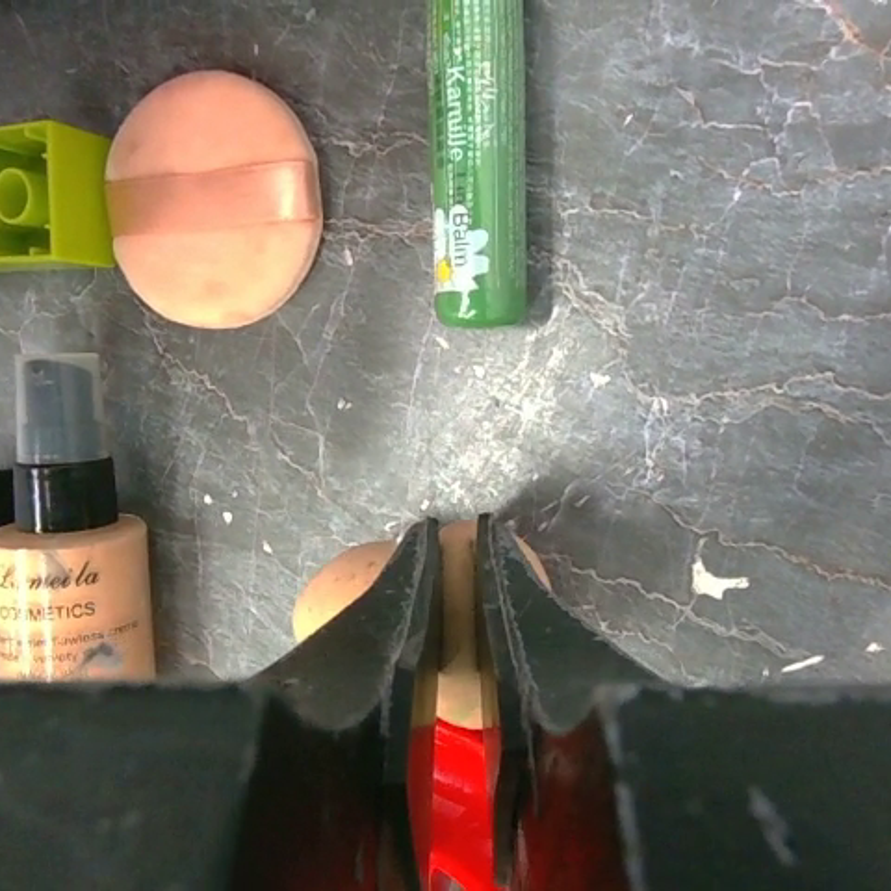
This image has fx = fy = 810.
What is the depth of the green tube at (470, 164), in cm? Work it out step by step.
Actual span ≈ 1.8 cm
Endpoints: (431, 164), (526, 164)
Span in pixels = 526 - 431 = 95 px
Depth = focal length × actual span / span in pixels = 810 × 1.8 / 95 = 15.3 cm
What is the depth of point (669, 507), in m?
0.161
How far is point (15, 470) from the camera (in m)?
0.191
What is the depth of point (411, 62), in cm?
17.2
